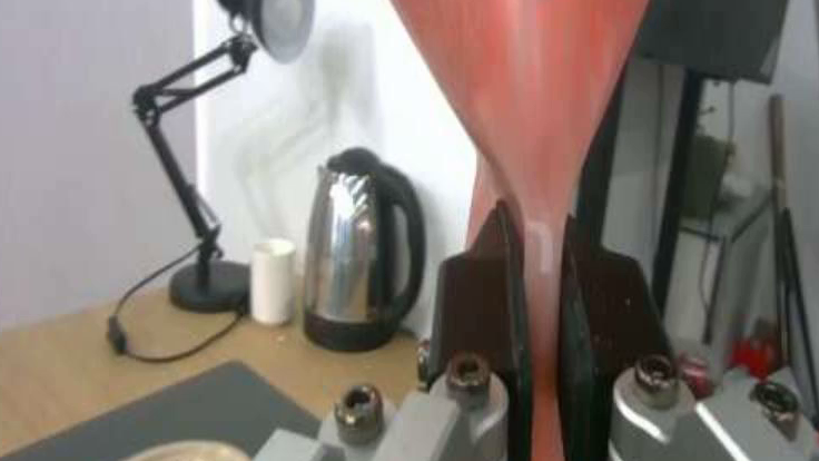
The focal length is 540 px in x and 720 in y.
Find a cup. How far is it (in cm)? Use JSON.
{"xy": [273, 255], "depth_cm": 88.0}
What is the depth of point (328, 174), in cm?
85.5
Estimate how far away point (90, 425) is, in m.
0.64
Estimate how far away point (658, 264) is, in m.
1.37
